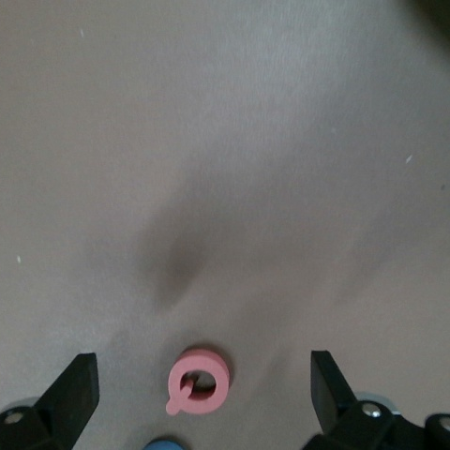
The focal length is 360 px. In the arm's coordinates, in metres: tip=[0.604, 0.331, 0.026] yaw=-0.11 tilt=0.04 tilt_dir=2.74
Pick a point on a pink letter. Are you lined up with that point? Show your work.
Pink letter: at (199, 381)
Where the gripper would land: (209, 333)
Offset right in the picture ≈ -0.006 m
Offset up in the picture ≈ -0.027 m
Picture right, in the arm's axes = (cos(yaw), sin(yaw)) = (cos(-0.11), sin(-0.11)) = (0.994, -0.110)
Picture up, in the arm's axes = (-sin(yaw), cos(yaw)) = (0.110, 0.994)
Move = offset right × picture right + offset up × picture up = -0.006 × (0.994, -0.110) + (-0.027) × (0.110, 0.994) = (-0.009, -0.026) m
New position = tip + move = (0.604, 0.331) + (-0.009, -0.026) = (0.595, 0.305) m
Distance to move = √((-0.009)² + (-0.026)²) = 0.028 m
Lined up (within 0.02 m)? 0.028 ≥ 0.02, so no
